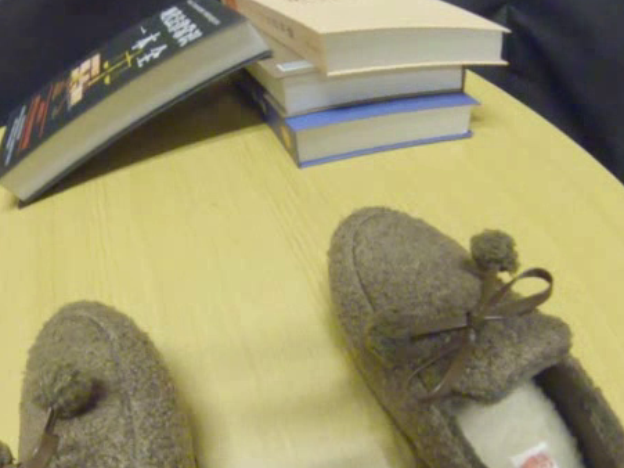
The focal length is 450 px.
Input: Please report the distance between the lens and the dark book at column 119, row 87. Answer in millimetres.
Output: approximately 310 mm
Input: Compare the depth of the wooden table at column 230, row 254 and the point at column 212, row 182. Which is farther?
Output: the point at column 212, row 182
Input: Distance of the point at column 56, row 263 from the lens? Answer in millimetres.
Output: approximately 294 mm
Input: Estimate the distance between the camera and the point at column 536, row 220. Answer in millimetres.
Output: approximately 309 mm
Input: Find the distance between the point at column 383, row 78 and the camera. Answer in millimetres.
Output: approximately 312 mm
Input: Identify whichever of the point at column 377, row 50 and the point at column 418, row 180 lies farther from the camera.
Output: the point at column 418, row 180
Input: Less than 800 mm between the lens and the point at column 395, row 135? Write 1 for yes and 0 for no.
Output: 1
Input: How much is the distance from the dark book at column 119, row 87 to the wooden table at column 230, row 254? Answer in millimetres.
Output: approximately 176 mm
